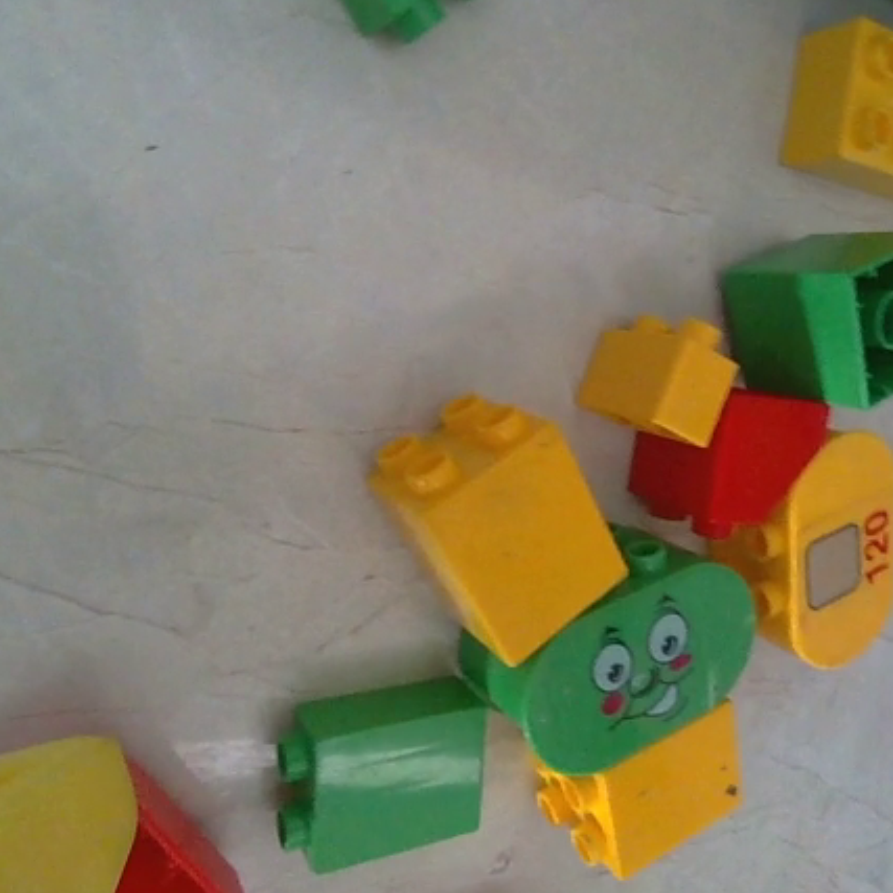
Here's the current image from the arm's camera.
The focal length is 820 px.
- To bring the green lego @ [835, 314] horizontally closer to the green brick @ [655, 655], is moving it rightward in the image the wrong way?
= yes
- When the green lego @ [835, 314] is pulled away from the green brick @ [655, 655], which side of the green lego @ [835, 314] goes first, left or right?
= right
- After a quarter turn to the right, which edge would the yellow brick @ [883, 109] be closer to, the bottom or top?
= bottom
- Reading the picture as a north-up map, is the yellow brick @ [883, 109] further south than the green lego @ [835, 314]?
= no
